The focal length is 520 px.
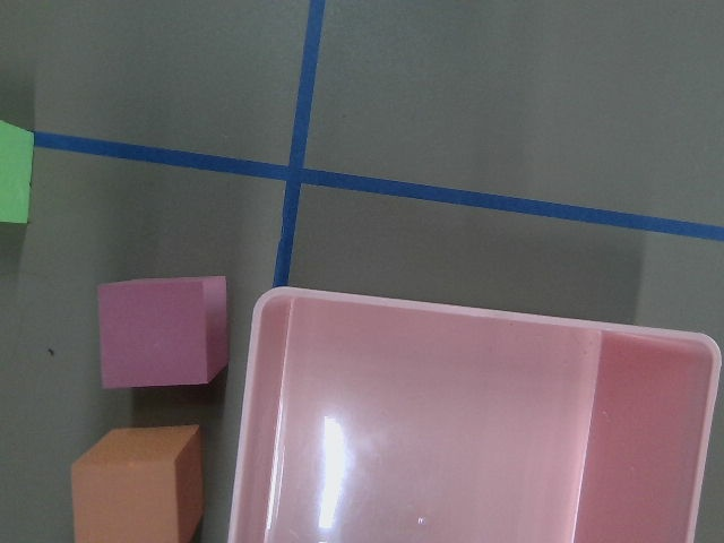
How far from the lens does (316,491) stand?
0.373 meters

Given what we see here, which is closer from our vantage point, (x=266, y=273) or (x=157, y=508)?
(x=157, y=508)

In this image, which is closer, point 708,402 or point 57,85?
point 708,402

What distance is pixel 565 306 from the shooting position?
0.379 m

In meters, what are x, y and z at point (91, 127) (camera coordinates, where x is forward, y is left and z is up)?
(0.352, 0.183, 0.096)

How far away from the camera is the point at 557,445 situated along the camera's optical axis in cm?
38.1

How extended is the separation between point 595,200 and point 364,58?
193 mm

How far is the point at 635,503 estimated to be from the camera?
326 millimetres

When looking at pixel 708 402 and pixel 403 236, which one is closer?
pixel 708 402

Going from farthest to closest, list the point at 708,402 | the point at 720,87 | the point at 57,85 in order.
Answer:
the point at 720,87 → the point at 57,85 → the point at 708,402

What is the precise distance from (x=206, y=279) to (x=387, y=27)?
21.1 centimetres

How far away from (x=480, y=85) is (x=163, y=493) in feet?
1.091

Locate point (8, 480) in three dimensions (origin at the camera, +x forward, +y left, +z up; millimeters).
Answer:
(362, 247, -147)

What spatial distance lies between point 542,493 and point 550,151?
249 mm

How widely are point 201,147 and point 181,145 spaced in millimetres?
14

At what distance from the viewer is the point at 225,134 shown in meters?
0.358

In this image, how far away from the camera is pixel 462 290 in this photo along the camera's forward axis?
373mm

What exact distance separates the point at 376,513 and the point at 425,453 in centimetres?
5.6

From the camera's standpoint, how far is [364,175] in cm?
36.5

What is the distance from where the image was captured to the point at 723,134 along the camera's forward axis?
379mm

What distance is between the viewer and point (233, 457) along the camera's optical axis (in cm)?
37.0

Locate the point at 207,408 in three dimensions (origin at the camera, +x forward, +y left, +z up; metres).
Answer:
(0.367, 0.109, -0.098)

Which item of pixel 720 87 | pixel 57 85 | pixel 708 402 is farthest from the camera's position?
pixel 720 87
